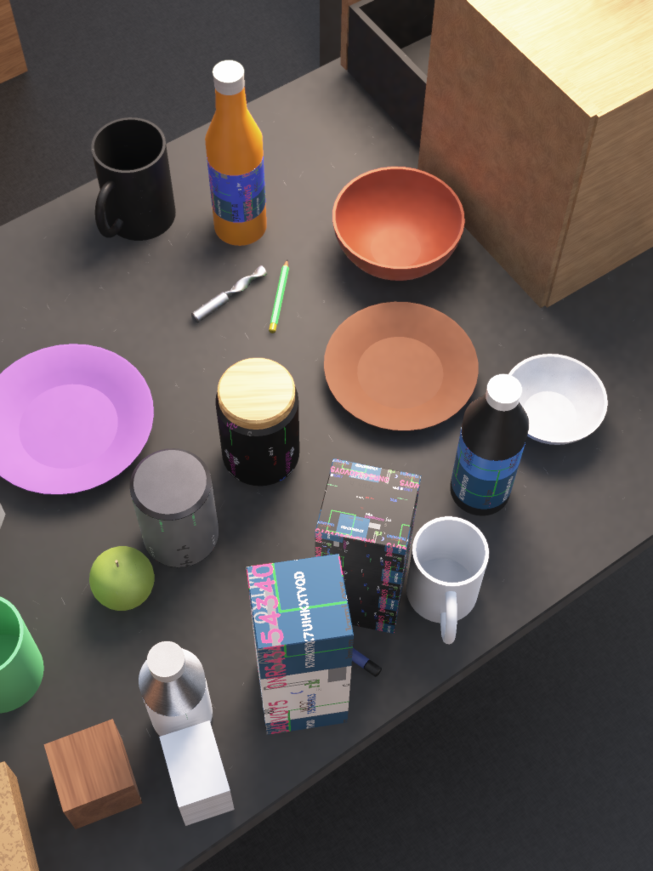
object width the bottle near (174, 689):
53 millimeters
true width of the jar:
76 millimeters
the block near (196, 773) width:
43 millimeters
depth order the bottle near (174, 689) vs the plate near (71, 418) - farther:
the plate
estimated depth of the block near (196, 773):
1036 millimeters
